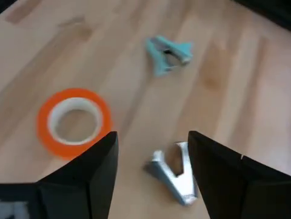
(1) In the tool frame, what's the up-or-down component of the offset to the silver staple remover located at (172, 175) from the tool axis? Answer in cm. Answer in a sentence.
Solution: Moving 6.3 centimeters down aligns it.
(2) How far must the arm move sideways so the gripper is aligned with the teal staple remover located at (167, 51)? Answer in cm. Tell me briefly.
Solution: 2.2 centimeters right or so.
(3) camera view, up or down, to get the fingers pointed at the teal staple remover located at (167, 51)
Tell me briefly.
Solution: Up from the camera's view.
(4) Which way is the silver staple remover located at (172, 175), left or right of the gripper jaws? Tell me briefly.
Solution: Right, that's it.
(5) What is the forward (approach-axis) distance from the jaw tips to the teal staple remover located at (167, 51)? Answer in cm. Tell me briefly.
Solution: Close to 14.7 centimeters.
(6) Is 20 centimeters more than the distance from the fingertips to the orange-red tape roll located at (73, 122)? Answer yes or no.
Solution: yes
